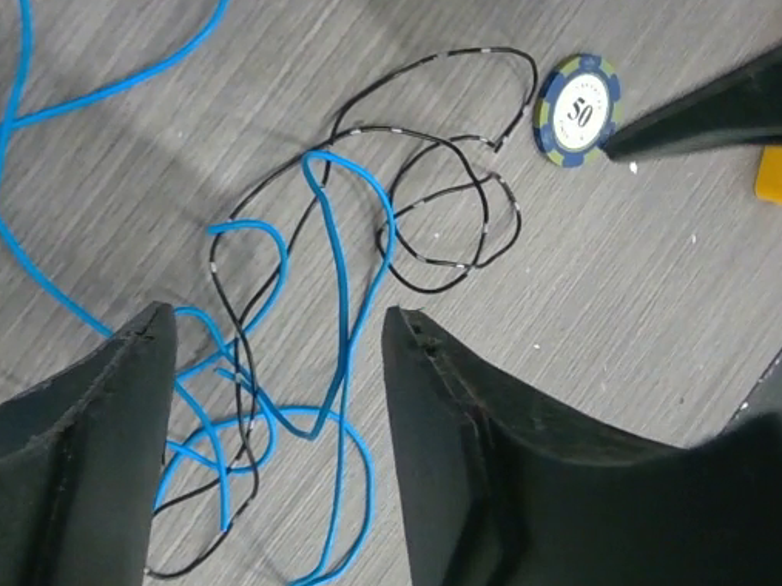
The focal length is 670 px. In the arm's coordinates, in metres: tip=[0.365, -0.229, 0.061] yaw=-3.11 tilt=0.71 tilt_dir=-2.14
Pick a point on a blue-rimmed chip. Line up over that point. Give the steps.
Blue-rimmed chip: at (576, 121)
Where the gripper would land: (213, 252)
Error right in the picture ≈ 0.136 m
Error up in the picture ≈ 0.030 m
Picture right, in the arm's axes = (cos(yaw), sin(yaw)) = (cos(-3.11), sin(-3.11)) = (-1.000, -0.032)
Picture up, in the arm's axes = (-sin(yaw), cos(yaw)) = (0.032, -1.000)
Move = error right · picture right + error up · picture up = 0.136 · (-1.000, -0.032) + 0.030 · (0.032, -1.000) = (-0.135, -0.034) m
New position = tip + move = (0.365, -0.229) + (-0.135, -0.034) = (0.230, -0.263) m
Distance to move = √((-0.135)² + (-0.034)²) = 0.139 m
Lined up already (within 0.02 m)? 0.139 ≥ 0.02, so no
